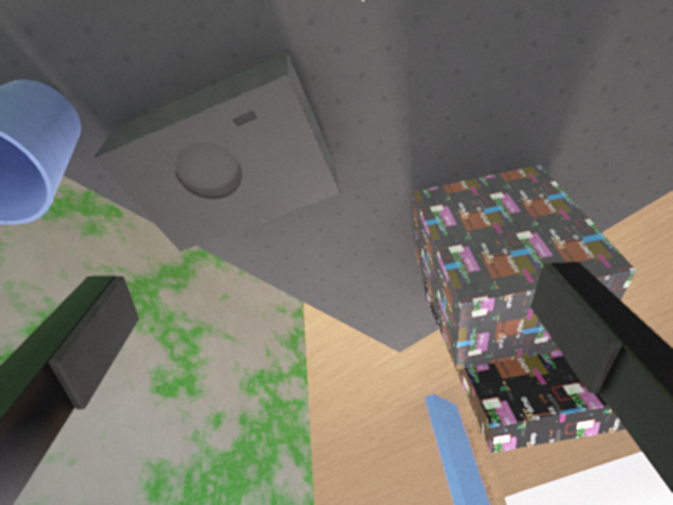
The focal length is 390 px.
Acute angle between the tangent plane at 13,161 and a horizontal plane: 82 deg
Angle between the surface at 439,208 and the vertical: 0 deg
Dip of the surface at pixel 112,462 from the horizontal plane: 90 deg
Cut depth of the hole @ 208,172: 0.005 m
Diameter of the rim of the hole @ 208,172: 0.054 m
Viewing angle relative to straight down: 43 deg
